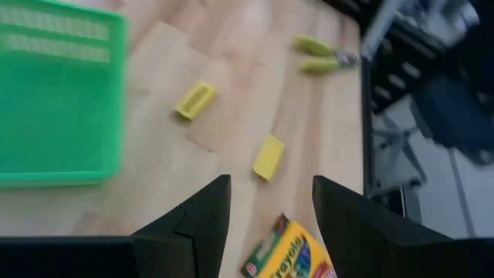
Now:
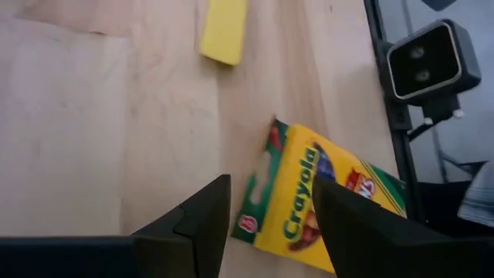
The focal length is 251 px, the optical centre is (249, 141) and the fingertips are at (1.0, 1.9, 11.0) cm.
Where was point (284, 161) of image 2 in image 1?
[281, 240]
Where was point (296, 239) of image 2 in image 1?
out of view
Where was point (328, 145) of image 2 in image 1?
[311, 240]
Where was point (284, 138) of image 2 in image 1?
[285, 227]
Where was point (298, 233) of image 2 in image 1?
out of view
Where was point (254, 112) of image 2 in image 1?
[272, 208]
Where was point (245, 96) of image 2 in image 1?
[270, 198]
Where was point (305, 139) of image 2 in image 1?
[297, 231]
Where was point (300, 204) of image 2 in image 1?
[284, 267]
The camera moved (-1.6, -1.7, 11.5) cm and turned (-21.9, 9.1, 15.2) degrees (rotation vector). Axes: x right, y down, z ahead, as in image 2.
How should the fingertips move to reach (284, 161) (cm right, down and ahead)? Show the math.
Same point in image 1: (281, 240)
Lens distortion: small
Without the rotation = (281, 240) rotated by (21.9, -9.1, -15.2) degrees = (251, 134)
Parallax in x = 251 − 284 = -33 px
Pixels from centre = 251 − 249 = 2 px
Depth = (focal length × move right − pixels from centre × move ahead) ÷ parallax = (251 × (-1.6) − 2 × 11.5) ÷ (-33) = (-401.6 − 23) ÷ (-33) = -424.6 ÷ (-33) = 12.9 cm
Right of the camera = (x − centre x) × depth ÷ focal length = (284 − 249) × 12.9 ÷ 251 = 1.8 cm
Down from the camera = (y − centre y) × depth ÷ focal length = (161 − 141) × 12.9 ÷ 251 = 1.0 cm
Offset = (right, down, depth) − fingertips = (1.8, 1.0, 12.9) − (1.0, 1.9, 11.0) = (0.8, -0.9, 1.9) cm
Would the fingertips close on that exact spot? no
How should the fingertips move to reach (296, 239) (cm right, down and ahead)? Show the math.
Same point in image 1: out of view, so can't triangulate
Depth by eye ≈ 12.2 cm
Right of the camera = (x − centre x) × depth ÷ focal length = (296 − 249) × 12.2 ÷ 251 = 2.3 cm
Down from the camera = (y − centre y) × depth ÷ focal length = (239 − 141) × 12.2 ÷ 251 = 4.8 cm
Offset = (right, down, depth) − fingertips = (2.3, 4.8, 12.2) − (1.0, 1.9, 11.0) = (1.3, 2.9, 1.2) cm
Would the fingertips close on that exact spot? no
